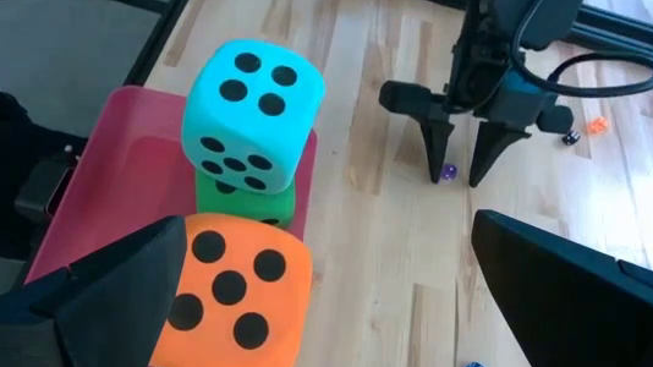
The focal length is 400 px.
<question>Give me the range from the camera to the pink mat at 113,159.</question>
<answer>About 35.4 centimetres</answer>
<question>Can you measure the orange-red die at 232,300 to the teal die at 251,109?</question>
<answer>About 11.3 centimetres</answer>
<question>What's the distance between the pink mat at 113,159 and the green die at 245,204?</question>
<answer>About 15.0 centimetres</answer>
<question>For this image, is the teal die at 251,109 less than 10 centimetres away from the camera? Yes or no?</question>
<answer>No</answer>
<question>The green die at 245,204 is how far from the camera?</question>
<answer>About 30.1 centimetres</answer>
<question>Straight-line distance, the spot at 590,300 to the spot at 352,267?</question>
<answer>About 31.5 centimetres</answer>
